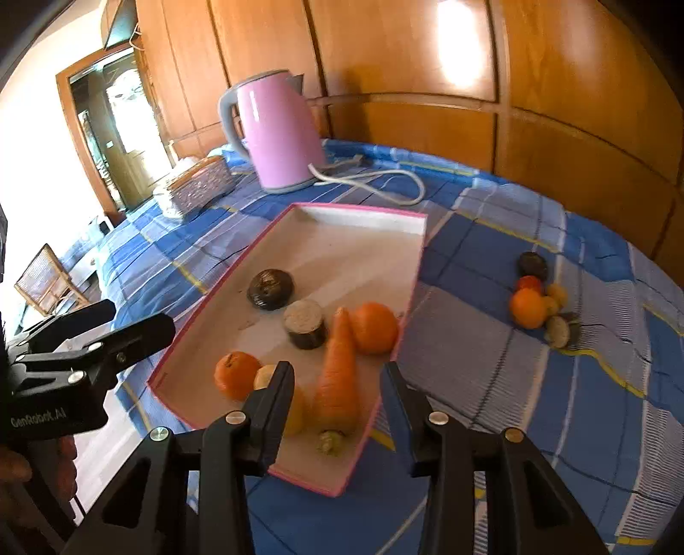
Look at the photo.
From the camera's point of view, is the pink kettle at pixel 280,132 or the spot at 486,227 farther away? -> the pink kettle at pixel 280,132
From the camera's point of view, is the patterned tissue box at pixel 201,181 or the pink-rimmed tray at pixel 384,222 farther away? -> the patterned tissue box
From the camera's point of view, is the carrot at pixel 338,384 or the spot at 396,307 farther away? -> the spot at 396,307
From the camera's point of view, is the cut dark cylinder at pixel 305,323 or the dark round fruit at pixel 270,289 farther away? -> the dark round fruit
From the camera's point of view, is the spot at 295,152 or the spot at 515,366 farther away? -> the spot at 295,152
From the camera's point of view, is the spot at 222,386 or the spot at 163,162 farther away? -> the spot at 163,162
